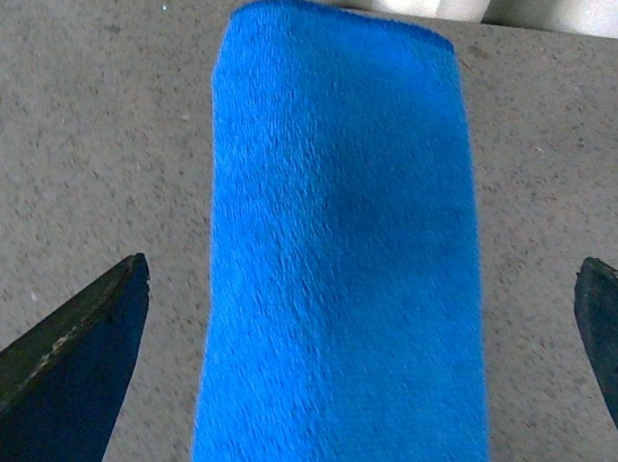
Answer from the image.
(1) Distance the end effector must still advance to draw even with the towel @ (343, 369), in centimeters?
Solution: 4.0 cm ahead.
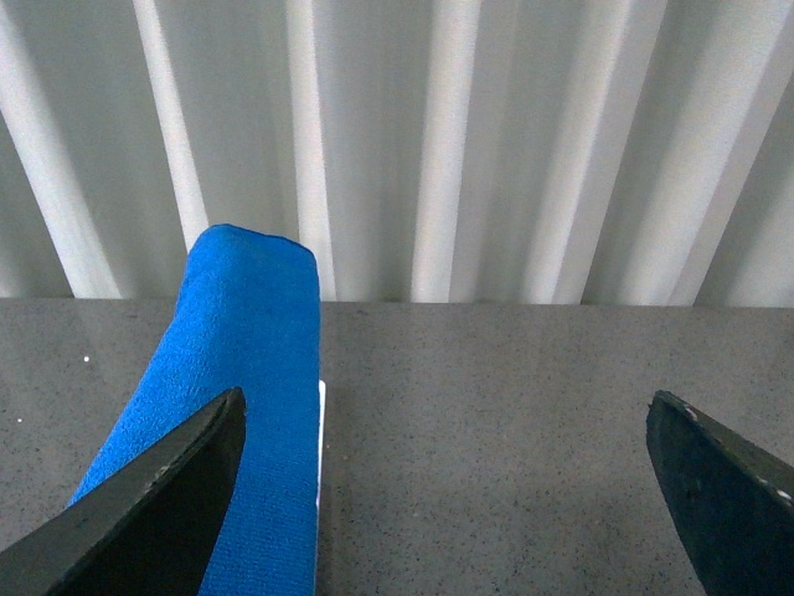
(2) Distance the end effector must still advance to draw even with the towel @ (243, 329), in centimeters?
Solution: 19.0 cm ahead.
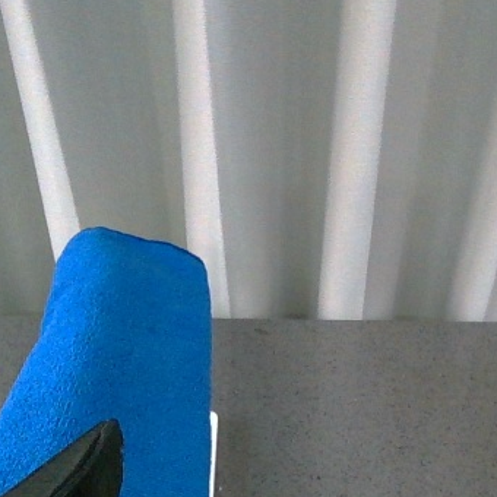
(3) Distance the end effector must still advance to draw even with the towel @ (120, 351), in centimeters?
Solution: 20.9 cm ahead.
